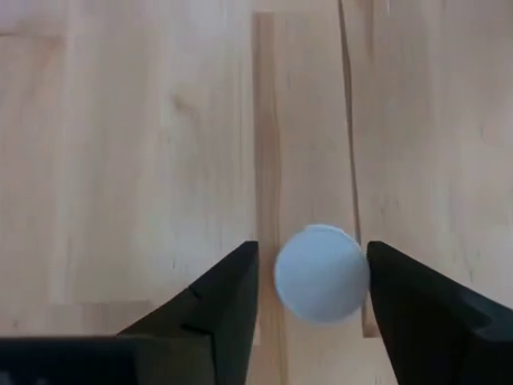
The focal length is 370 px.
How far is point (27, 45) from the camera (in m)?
0.172
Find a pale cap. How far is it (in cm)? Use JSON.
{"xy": [319, 273], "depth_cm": 10.2}
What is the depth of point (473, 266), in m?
0.165
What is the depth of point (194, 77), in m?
0.174
